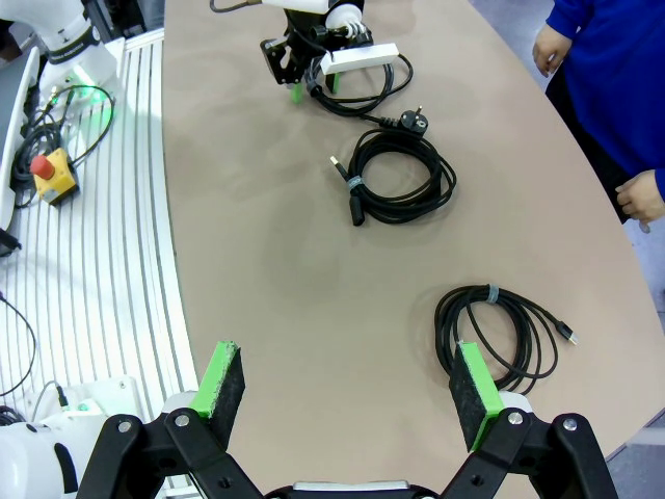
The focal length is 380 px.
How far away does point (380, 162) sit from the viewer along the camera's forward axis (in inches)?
18.12

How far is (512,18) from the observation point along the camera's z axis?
200.4cm

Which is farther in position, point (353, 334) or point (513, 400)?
point (353, 334)

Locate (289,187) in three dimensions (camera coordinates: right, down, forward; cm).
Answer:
(-5.3, -8.3, 44.5)

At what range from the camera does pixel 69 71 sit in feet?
1.976

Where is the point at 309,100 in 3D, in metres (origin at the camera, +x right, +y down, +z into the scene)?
(-0.034, -0.218, 0.493)

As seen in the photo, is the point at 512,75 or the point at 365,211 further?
the point at 512,75

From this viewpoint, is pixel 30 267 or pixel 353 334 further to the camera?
pixel 30 267

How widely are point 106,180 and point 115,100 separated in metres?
0.221

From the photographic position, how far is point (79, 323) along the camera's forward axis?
522 mm

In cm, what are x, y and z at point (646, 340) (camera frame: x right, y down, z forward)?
(43.5, 11.5, 38.5)

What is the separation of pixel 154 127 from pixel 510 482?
2.654 feet

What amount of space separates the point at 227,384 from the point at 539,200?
473 mm

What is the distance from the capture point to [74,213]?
0.590 meters

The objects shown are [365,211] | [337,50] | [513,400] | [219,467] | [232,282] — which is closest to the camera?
[219,467]

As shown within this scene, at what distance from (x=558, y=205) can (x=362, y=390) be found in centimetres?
35.6

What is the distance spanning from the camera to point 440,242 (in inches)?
16.73

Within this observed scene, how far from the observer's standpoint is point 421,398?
365 millimetres

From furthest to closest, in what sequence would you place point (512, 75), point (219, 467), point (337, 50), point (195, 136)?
1. point (512, 75)
2. point (195, 136)
3. point (337, 50)
4. point (219, 467)

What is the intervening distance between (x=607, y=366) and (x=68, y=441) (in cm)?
66.1

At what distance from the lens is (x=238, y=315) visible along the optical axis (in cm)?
39.0

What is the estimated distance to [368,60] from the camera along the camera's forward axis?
0.352 m

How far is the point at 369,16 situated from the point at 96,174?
1.938ft
